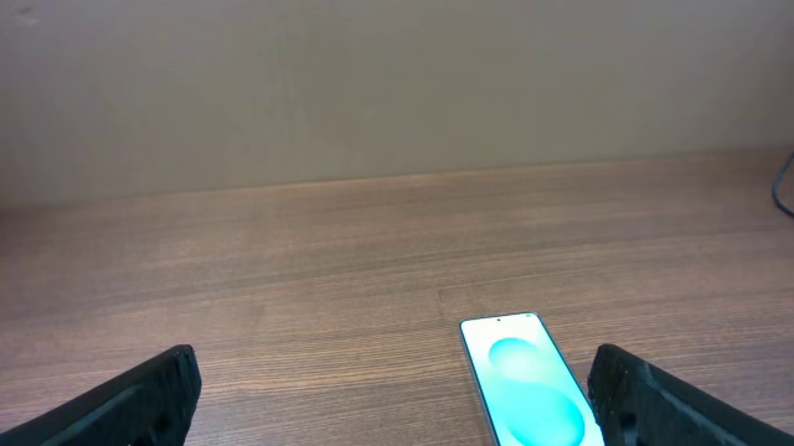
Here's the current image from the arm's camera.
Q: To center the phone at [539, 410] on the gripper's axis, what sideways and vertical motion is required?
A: Move 3.8 inches right and 6.3 inches down.
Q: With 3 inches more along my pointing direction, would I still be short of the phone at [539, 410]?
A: yep
